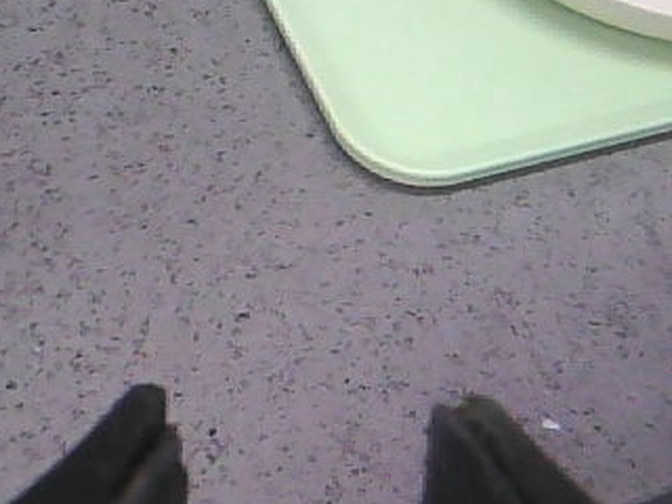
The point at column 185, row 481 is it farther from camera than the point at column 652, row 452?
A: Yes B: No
B
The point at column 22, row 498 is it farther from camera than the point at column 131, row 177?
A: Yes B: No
B
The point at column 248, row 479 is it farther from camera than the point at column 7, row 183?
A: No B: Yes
A
